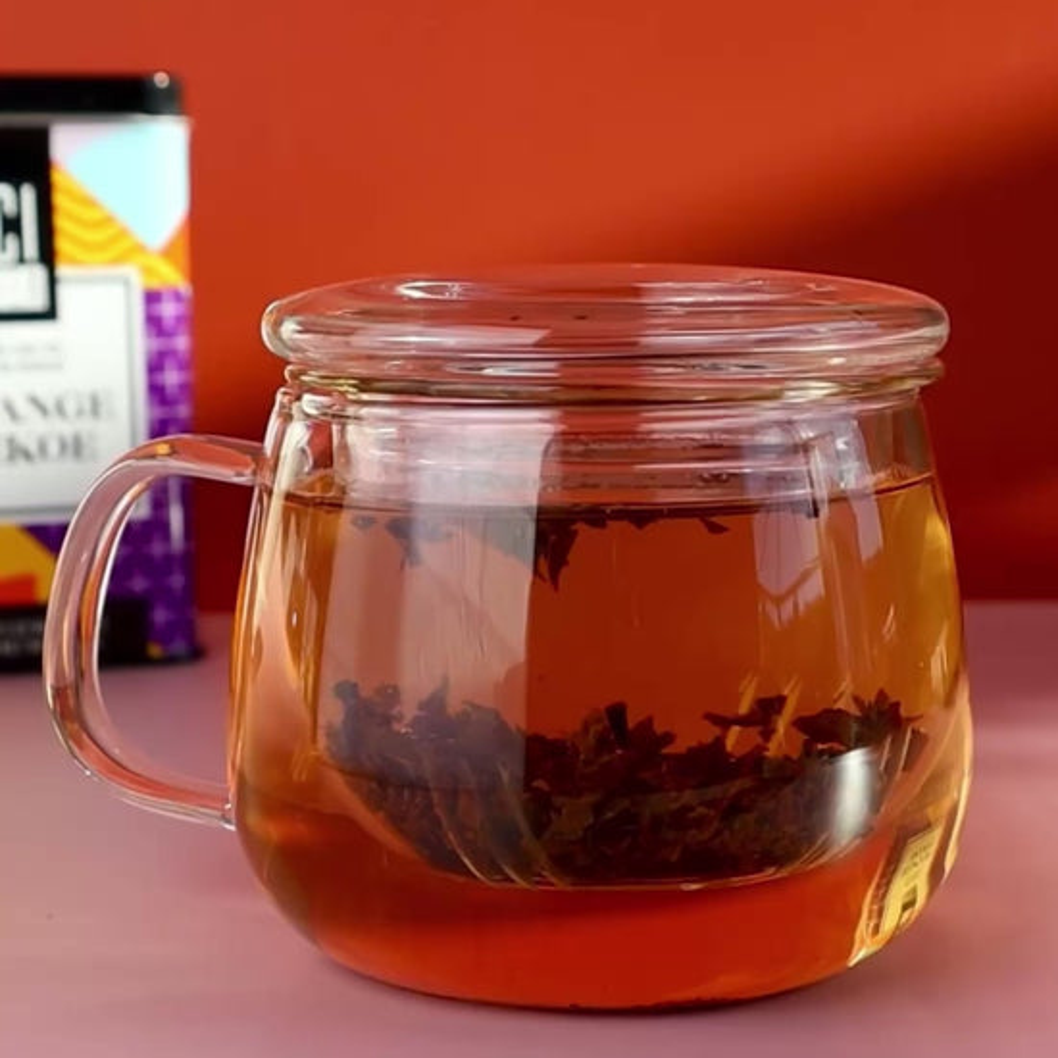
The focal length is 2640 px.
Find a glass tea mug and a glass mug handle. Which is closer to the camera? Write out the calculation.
Glass tea mug: pixel (578, 635), depth ≈ 34.5 cm
Glass mug handle: pixel (85, 620), depth ≈ 38.7 cm
Depths: 34.5 < 38.7
Answer: glass tea mug
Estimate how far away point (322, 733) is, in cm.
35.9
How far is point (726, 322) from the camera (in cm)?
34.6
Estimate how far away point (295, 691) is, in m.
0.363
